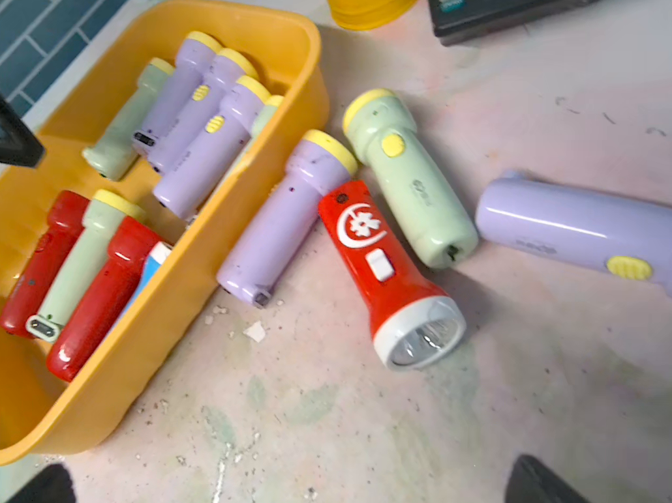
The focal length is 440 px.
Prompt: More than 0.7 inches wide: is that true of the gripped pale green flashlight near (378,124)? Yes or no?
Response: Yes.

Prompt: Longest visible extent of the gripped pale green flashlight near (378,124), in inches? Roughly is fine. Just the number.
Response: 5

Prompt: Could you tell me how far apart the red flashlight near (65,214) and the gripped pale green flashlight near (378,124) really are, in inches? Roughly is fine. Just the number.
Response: 11

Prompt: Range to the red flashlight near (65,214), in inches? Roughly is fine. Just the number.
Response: 15

